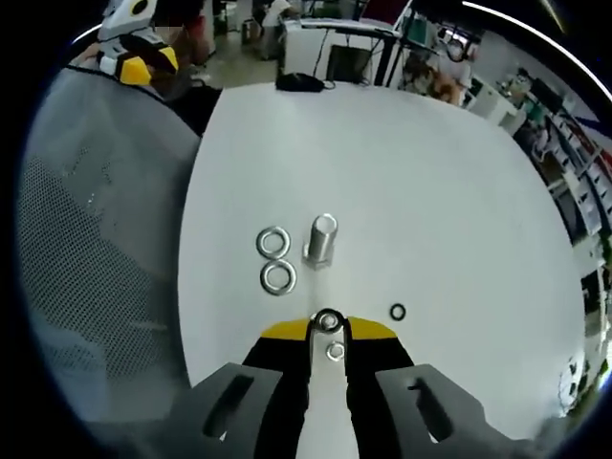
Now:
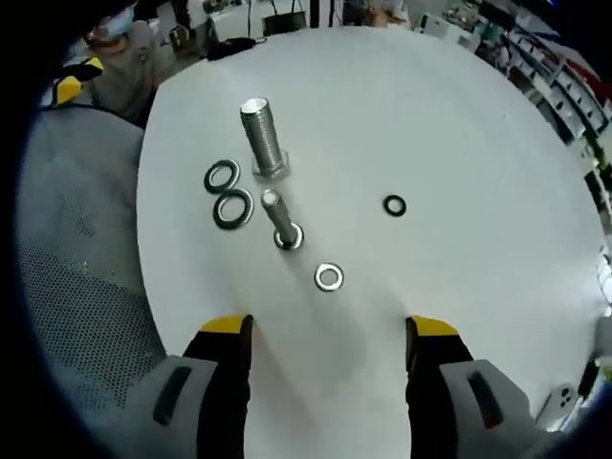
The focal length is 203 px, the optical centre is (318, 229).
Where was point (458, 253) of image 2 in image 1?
[430, 354]
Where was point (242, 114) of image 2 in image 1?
[313, 227]
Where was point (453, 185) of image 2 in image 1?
[448, 300]
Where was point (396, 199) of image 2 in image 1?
[400, 307]
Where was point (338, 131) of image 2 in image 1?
[377, 233]
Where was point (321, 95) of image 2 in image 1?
[373, 184]
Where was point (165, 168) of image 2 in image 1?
[217, 204]
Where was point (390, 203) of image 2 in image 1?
[395, 309]
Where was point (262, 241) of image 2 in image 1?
[295, 313]
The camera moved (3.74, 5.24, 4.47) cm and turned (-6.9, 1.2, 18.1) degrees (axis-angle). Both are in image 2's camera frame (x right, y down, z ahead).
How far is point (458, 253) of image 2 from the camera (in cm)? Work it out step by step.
Match in image 1: (430, 354)
Lens distortion: too large to triangulate
Estimated depth ~ 13.5 cm
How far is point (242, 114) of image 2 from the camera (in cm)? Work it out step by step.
Match in image 1: (313, 227)
Lens distortion: too large to triangulate
Estimated depth ~ 9.9 cm
